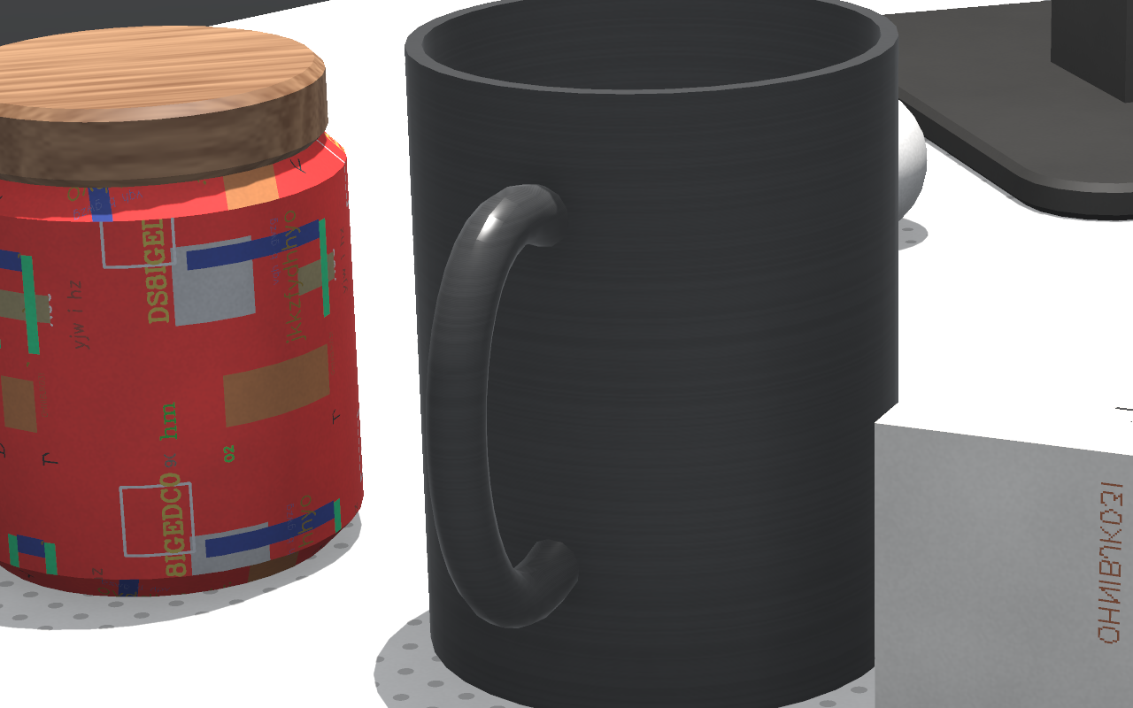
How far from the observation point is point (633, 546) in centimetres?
58.5

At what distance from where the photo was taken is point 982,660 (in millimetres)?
522

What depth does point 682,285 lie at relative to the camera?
0.570 m

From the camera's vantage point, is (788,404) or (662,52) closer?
(788,404)

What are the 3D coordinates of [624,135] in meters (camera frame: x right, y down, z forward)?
(0.010, -0.036, 0.562)

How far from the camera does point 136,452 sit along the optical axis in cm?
64.1

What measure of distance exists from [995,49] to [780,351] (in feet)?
1.557

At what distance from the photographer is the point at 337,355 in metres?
0.663

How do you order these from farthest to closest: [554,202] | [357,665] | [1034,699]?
1. [357,665]
2. [554,202]
3. [1034,699]

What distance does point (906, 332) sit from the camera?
802mm

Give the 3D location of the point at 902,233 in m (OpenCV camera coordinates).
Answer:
(0.087, -0.031, 0.882)

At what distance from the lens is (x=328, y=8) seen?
116.7cm

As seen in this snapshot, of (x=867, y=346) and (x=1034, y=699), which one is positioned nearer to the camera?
(x=1034, y=699)

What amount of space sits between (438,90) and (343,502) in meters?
0.120

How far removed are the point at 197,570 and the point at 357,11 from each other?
0.535m

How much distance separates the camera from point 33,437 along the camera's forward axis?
0.645 meters

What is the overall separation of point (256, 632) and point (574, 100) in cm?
13.4
